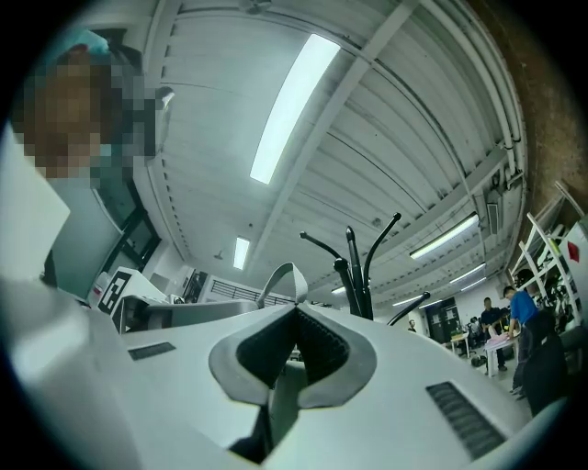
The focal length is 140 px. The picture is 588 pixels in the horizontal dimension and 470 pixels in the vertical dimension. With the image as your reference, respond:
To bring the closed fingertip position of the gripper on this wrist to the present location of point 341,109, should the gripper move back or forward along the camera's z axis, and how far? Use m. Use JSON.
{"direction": "forward", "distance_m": 0.846}

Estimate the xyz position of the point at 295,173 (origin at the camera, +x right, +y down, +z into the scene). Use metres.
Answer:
(0.005, -0.615, 1.294)

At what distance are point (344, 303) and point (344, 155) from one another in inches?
182.74

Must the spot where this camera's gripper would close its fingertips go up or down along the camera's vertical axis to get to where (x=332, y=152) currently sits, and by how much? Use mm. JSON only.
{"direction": "up", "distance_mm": 912}

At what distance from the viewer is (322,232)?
2.263 metres

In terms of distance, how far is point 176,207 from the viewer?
2144 millimetres

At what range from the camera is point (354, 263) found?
1.238 feet

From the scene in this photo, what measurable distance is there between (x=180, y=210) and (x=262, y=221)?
1692 mm

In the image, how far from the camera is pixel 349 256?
2.724m

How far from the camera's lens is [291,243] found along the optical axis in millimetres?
2586

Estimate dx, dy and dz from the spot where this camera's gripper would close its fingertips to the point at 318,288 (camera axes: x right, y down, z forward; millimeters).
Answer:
(652, 1409, 3537)

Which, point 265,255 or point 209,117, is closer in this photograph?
point 209,117

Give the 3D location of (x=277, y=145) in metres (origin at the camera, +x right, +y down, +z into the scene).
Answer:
(-0.130, -0.694, 0.955)

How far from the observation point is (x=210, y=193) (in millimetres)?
1858

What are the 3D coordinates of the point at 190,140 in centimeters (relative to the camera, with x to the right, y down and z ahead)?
(-125.6, -114.4, 124.7)

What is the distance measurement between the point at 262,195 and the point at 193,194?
1192 millimetres

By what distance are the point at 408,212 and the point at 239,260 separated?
298.6 cm

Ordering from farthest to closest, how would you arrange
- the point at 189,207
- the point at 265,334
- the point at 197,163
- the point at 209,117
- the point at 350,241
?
the point at 189,207 > the point at 197,163 > the point at 209,117 > the point at 350,241 > the point at 265,334

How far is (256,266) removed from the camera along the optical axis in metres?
3.569

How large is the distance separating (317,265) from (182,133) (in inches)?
131.66

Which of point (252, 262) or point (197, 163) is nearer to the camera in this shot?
point (197, 163)

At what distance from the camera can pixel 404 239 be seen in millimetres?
1880

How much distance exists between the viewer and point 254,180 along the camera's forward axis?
164.9cm

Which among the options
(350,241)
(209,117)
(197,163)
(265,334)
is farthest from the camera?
(197,163)

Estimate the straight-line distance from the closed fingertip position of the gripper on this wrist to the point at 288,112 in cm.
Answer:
110.8

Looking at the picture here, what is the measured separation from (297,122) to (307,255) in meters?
2.385

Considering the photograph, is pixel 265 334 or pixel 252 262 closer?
pixel 265 334
